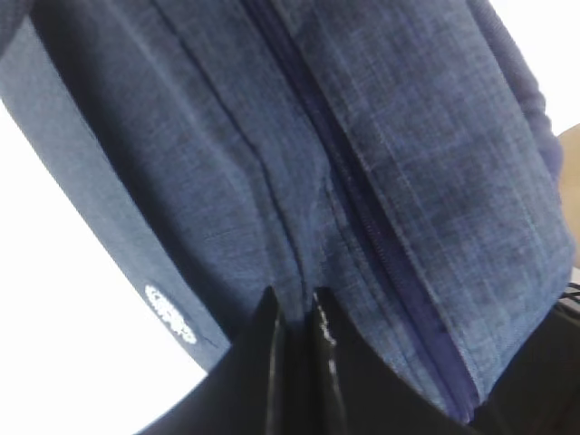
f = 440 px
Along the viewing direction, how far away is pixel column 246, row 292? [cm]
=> 14.0 cm
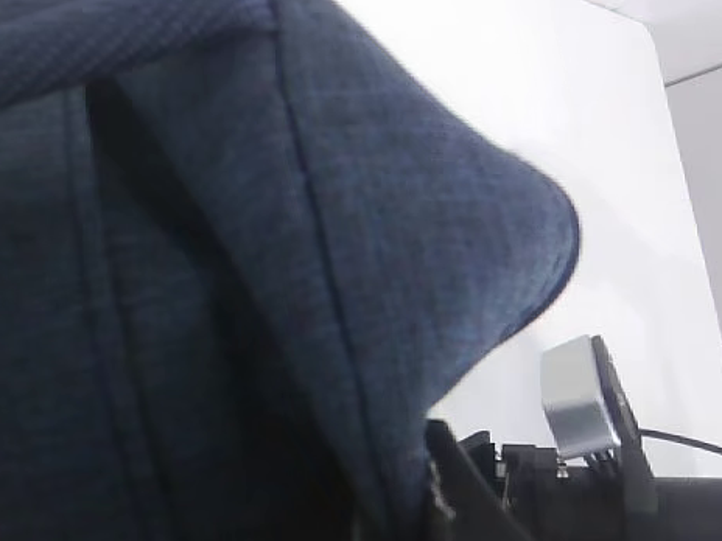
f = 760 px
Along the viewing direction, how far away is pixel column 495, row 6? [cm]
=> 60.7 cm
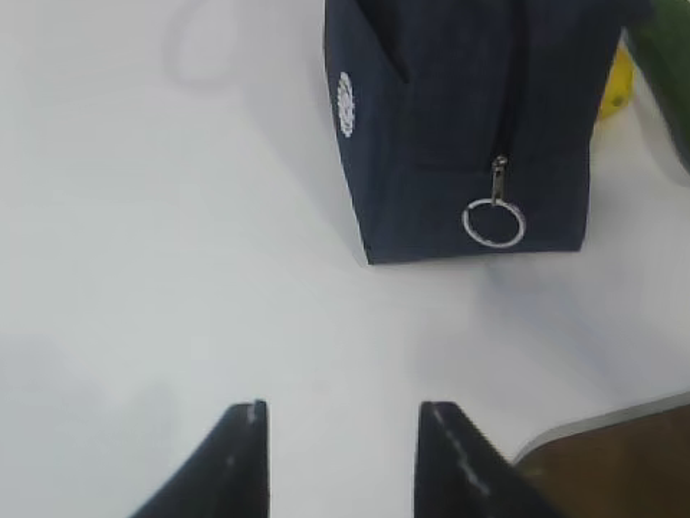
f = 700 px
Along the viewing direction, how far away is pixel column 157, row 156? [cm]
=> 48.0 cm
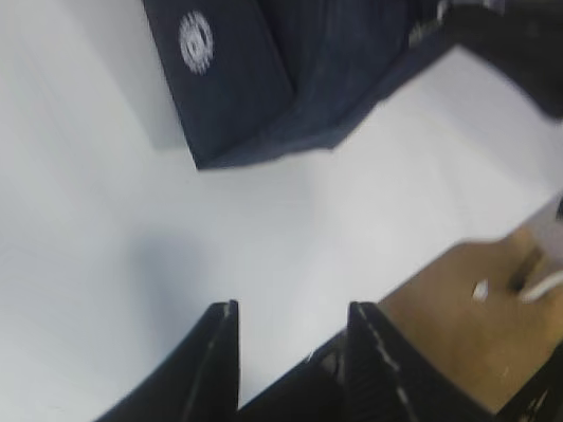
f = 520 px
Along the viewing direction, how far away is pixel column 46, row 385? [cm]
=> 35.0 cm
